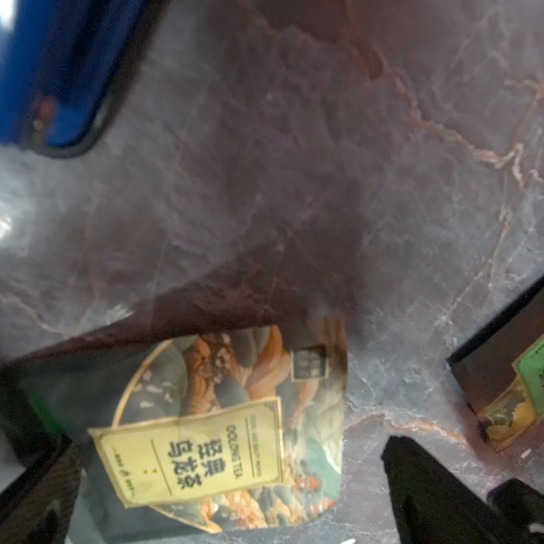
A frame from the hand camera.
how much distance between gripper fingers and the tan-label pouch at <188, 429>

Approximately 15 millimeters.

